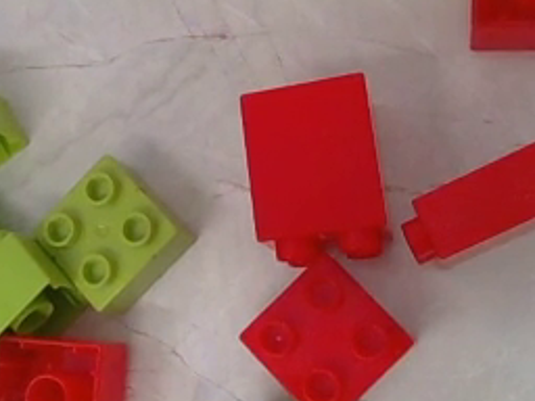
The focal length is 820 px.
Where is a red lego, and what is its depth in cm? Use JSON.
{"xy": [324, 337], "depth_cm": 20.6}
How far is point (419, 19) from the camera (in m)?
0.231
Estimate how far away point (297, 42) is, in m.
0.241
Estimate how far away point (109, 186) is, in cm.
22.9
